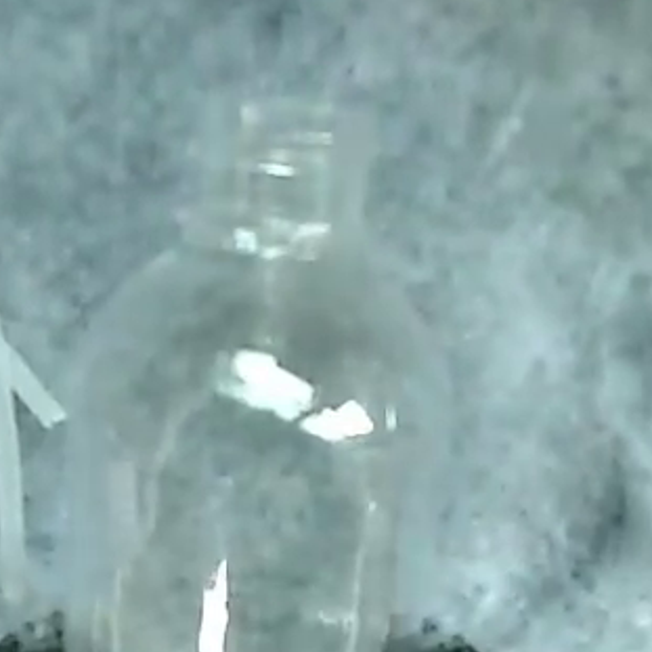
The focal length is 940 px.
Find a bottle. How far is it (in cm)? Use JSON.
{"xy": [254, 409], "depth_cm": 11.2}
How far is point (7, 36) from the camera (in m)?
0.109
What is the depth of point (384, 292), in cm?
11.2
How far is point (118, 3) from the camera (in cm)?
10.7
